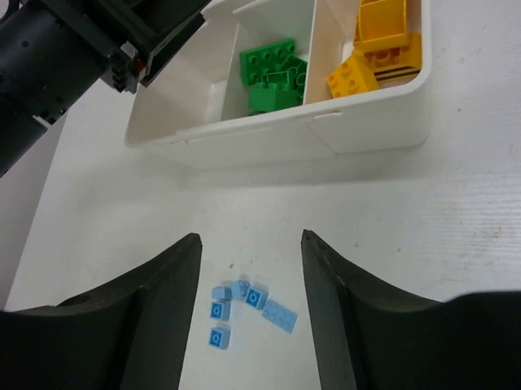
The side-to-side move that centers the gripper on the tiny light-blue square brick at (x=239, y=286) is 15mm to the left.
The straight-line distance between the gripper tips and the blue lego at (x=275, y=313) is 158mm.
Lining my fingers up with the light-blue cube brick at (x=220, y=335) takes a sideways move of 34mm to the left.
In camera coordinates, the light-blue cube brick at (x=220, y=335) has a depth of 302mm.
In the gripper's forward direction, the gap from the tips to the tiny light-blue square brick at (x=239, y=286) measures 47mm.
